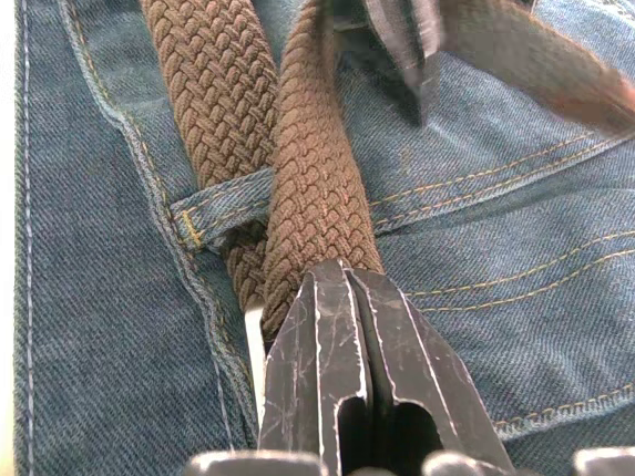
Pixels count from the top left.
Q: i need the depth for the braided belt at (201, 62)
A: I'd estimate 11.3 centimeters.
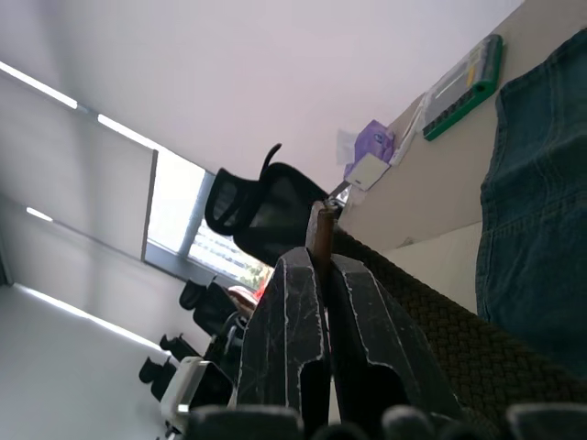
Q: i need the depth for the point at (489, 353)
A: I'd estimate 9.8 centimeters.
